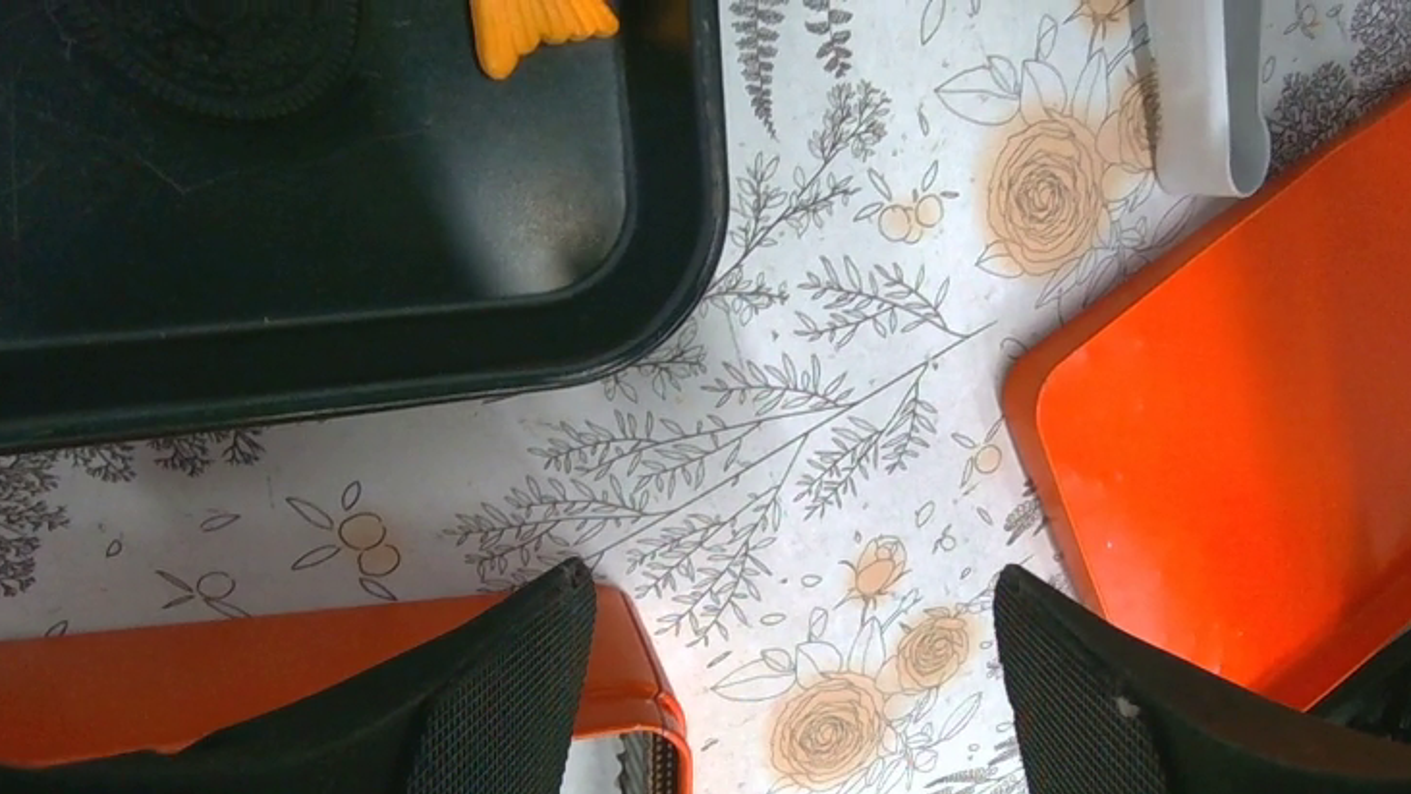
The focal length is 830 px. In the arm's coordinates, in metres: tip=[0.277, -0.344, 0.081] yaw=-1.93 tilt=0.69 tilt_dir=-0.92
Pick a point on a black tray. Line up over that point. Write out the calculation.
Black tray: at (439, 240)
Where the gripper would land: (684, 465)
Error right in the image ≈ -0.052 m
Error up in the image ≈ 0.058 m
Image right, in the arm's axes = (cos(yaw), sin(yaw)) = (cos(-1.93), sin(-1.93)) = (-0.352, -0.936)
Image up, in the arm's axes = (-sin(yaw), cos(yaw)) = (0.936, -0.352)
Move = error right × image right + error up × image up = -0.052 × (-0.352, -0.936) + 0.058 × (0.936, -0.352) = (0.073, 0.028) m
Target = tip + move = (0.277, -0.344) + (0.073, 0.028) = (0.350, -0.316) m
Distance to move = √(0.073² + 0.028²) = 0.078 m
Lined up already (within 0.02 m)? 0.078 ≥ 0.02, so no
